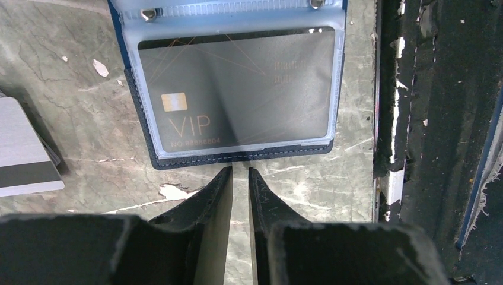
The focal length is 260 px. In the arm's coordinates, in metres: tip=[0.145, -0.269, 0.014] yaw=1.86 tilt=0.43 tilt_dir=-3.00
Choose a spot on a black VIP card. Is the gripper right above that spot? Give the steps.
Black VIP card: at (238, 85)
Going straight down, the gripper lands at: (240, 167)
Offset right in the picture ≈ -0.001 m
Offset up in the picture ≈ 0.053 m
Picture right, in the arm's axes = (cos(yaw), sin(yaw)) = (cos(1.86), sin(1.86)) = (-0.285, 0.958)
Picture up, in the arm's axes = (-sin(yaw), cos(yaw)) = (-0.958, -0.285)
Move = offset right × picture right + offset up × picture up = -0.001 × (-0.285, 0.958) + 0.053 × (-0.958, -0.285) = (-0.050, -0.016) m
Goal = tip + move = (0.145, -0.269) + (-0.050, -0.016) = (0.095, -0.285) m
Distance to move = √((-0.050)² + (-0.016)²) = 0.052 m
Lined up (within 0.02 m)? 0.052 ≥ 0.02, so no
